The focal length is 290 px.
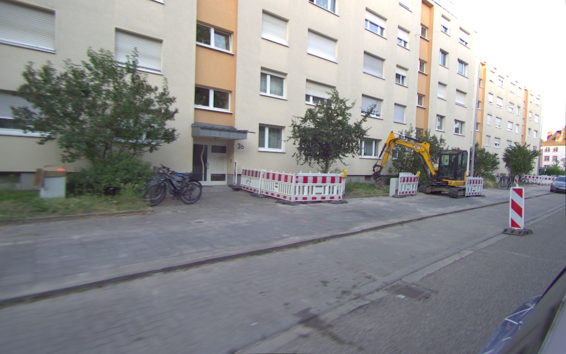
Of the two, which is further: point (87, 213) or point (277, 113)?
point (277, 113)

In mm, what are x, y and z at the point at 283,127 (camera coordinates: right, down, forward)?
(241, -2403, 15966)

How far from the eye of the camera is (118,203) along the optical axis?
313 inches

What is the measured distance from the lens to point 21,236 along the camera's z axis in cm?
502

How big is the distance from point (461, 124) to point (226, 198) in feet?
89.6

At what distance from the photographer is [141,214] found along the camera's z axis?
7284 mm

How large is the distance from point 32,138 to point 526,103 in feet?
210

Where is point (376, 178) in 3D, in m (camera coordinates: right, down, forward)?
(6.91, 0.33, 20.85)

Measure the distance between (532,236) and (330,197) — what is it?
18.9ft

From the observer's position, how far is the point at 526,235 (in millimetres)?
7271

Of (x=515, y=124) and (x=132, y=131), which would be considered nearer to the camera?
(x=132, y=131)

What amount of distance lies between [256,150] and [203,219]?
26.3 ft

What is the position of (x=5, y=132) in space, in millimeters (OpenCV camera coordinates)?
(-8836, -1277, 9434)

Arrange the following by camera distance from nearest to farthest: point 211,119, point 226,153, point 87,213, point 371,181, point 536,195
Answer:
point 87,213
point 211,119
point 226,153
point 371,181
point 536,195

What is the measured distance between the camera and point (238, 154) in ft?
46.7

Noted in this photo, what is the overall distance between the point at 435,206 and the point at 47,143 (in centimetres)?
1407

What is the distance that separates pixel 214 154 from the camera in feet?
46.8

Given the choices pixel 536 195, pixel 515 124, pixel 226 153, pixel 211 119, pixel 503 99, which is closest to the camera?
pixel 211 119

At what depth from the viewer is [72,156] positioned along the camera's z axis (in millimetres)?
9606

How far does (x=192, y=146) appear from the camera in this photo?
44.5 ft

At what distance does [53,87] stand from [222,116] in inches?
287

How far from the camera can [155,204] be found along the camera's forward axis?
347 inches
